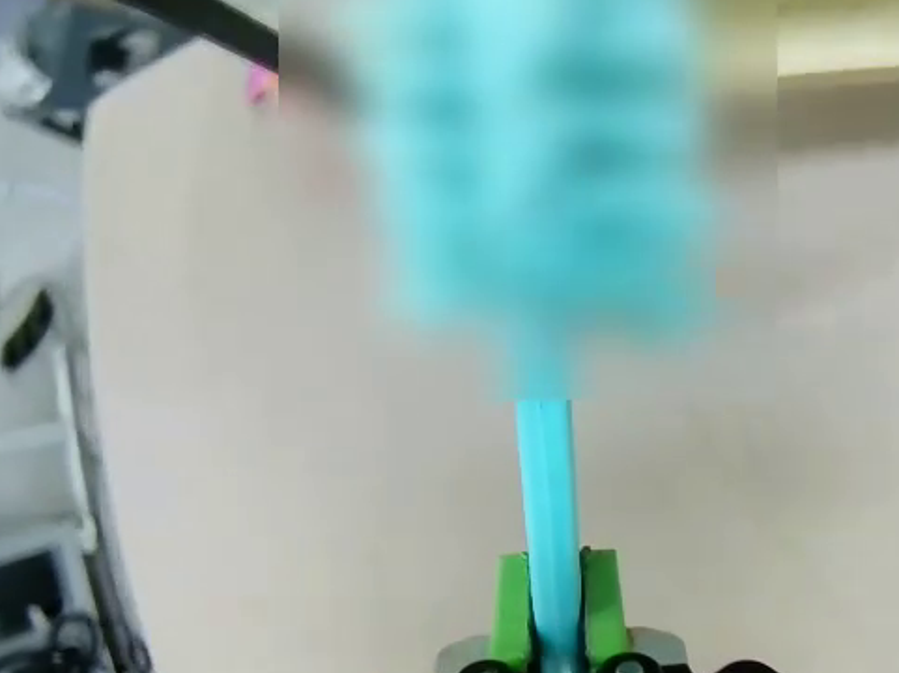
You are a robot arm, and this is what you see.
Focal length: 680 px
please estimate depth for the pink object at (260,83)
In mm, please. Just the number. 422
